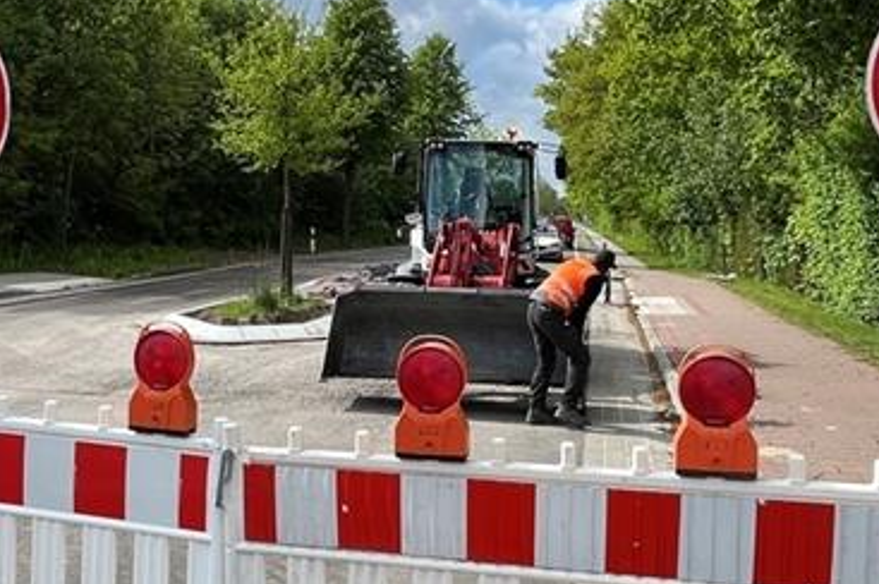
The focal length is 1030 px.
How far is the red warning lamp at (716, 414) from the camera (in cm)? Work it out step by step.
Edges: (716, 348), (716, 478)
Real size: about 40.0 cm
Size in the image = 478 - 348 = 130 px
Distance = focal length * real size / size in the image = 1030 * 40.0 / 130 = 316.9 cm
